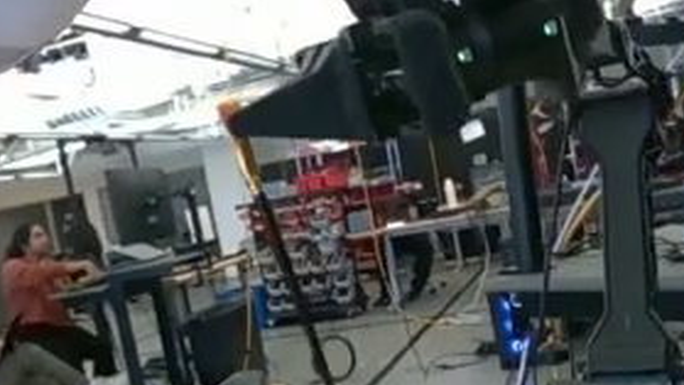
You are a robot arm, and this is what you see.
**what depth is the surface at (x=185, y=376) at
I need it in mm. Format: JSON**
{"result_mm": 4350}

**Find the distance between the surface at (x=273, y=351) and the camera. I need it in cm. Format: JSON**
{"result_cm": 523.6}

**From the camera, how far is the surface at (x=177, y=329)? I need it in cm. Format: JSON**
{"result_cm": 433.9}

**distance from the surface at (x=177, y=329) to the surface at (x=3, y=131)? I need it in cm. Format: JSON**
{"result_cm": 209.5}

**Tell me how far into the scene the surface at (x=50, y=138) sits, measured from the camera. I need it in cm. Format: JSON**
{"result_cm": 538.2}

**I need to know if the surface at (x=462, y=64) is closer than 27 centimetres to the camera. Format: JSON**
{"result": false}

